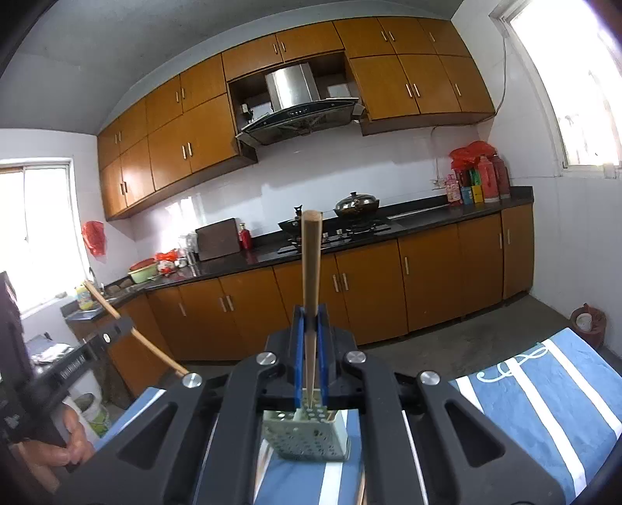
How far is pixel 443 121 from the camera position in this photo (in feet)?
4.840

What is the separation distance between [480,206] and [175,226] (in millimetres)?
2614

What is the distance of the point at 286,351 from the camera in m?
0.087

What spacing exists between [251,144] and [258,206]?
52.0 centimetres

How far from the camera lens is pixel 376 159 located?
69.15 inches

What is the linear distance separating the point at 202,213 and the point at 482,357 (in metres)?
2.406

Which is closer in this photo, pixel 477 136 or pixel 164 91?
pixel 164 91

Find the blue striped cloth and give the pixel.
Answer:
[544, 396]

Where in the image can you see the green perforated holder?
(307,436)

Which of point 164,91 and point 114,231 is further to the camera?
point 114,231

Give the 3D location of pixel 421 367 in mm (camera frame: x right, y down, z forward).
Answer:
(653, 668, 1168)

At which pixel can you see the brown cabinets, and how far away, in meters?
(373,287), 1.399 meters

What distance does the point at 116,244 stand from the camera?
1840mm

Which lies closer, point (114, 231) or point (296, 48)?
point (296, 48)

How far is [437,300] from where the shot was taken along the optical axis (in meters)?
1.383

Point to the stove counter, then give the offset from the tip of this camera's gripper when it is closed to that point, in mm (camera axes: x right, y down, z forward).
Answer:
[338, 229], offset (186, -196, 1460)

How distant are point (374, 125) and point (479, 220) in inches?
38.21

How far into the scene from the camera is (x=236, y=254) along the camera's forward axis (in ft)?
6.105

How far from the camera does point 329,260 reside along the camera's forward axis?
1.387m

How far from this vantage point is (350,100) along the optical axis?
4.163 ft

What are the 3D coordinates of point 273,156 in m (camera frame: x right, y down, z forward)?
(-0.299, -0.794, 1.830)
